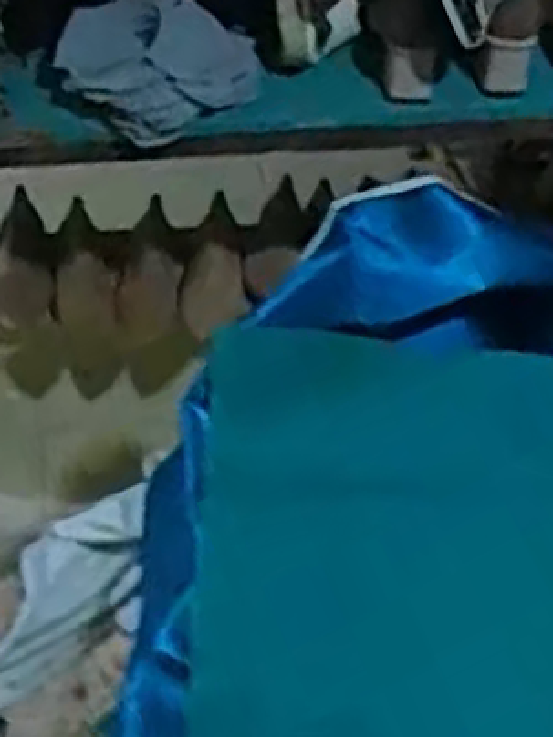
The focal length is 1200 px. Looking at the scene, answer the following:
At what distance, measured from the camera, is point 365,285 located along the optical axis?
0.867 meters

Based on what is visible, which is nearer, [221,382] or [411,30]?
[221,382]

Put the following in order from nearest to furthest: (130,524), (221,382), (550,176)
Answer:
1. (221,382)
2. (130,524)
3. (550,176)

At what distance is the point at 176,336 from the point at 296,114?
56.7 cm

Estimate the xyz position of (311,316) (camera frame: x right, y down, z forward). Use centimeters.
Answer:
(2.5, -3.8, 87.8)

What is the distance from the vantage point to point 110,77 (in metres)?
1.149

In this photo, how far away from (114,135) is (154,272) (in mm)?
358

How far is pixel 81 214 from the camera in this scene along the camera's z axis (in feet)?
5.085

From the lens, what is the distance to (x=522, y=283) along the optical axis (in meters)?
0.899

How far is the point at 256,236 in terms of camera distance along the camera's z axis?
1676 mm

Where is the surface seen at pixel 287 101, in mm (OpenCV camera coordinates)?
(12, -268, 1191)

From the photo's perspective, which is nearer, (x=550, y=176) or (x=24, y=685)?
(x=24, y=685)

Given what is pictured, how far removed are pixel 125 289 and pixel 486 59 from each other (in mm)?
550

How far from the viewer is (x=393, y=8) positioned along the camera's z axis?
1173 mm

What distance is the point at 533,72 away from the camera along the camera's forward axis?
1213mm

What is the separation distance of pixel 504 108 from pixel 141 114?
0.383 m

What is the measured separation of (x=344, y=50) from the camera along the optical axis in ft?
3.935

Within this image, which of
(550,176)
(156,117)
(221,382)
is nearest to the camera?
(221,382)

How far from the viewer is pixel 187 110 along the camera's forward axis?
1.154 metres

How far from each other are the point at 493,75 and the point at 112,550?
60.7cm

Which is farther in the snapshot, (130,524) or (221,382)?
(130,524)

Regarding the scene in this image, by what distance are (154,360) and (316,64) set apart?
63.0 cm

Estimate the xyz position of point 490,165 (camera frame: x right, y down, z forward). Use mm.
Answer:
(317, -303, 1793)
